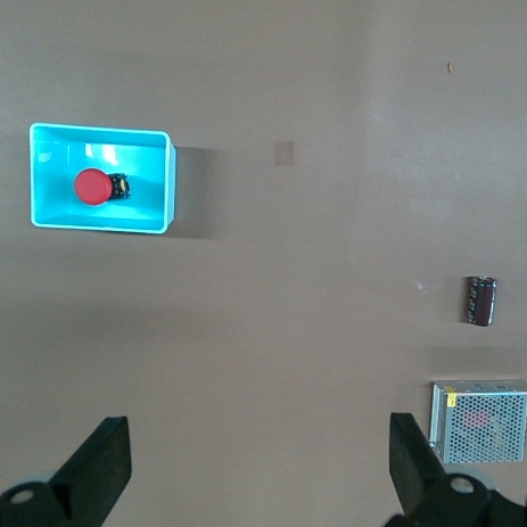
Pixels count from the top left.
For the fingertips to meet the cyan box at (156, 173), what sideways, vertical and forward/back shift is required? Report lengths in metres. The fingertips will meet the cyan box at (156, 173) after a gripper-frame move of 0.153 m left, 0.133 m up and 0.384 m forward.
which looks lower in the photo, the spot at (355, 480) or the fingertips The spot at (355, 480) is lower in the photo.
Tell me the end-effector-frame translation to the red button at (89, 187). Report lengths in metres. To land the fingertips on the red button at (89, 187), translate the gripper 0.199 m left, 0.110 m up and 0.302 m forward.
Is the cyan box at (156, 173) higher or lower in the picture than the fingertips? In the picture, the cyan box at (156, 173) appears higher than the fingertips.
